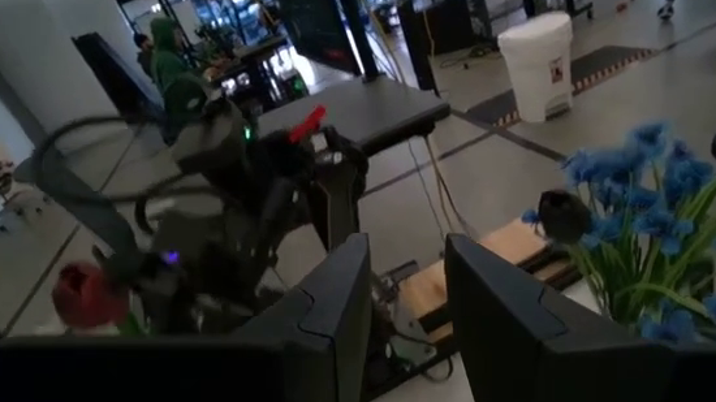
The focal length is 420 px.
<question>Confirm or deny: the tulip bud at pixel column 565, row 215 is wider than 6.7 cm. Answer yes or no.</question>
<answer>no</answer>
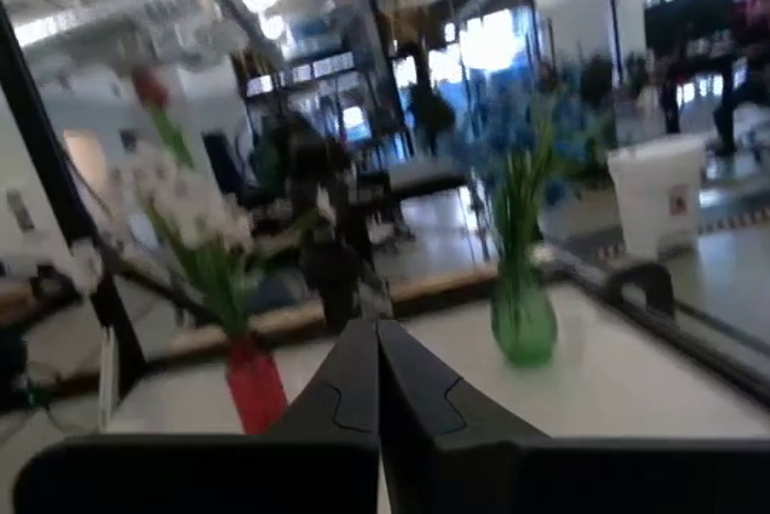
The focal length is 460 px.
<question>Confirm or deny: the green vase is wider than 10 cm. Answer yes or no.</question>
<answer>no</answer>
